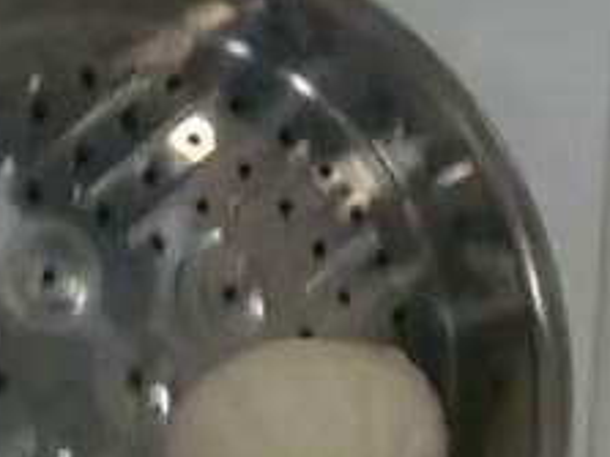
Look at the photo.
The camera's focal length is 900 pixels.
Operator: Find the distance between the spot at pixel [99, 428] and the camera. (in cm)
Robot: 33.6 centimetres
Operator: I want to know how far the spot at pixel [288, 94] is from the camera. (in cm)
Robot: 38.1 centimetres
Operator: what's the real distance the spot at pixel [179, 291] to the spot at pixel [99, 428]
(in cm)
Robot: 6.2 centimetres
Operator: Range to the spot at pixel [263, 296]? (in cm)
Robot: 37.1 centimetres
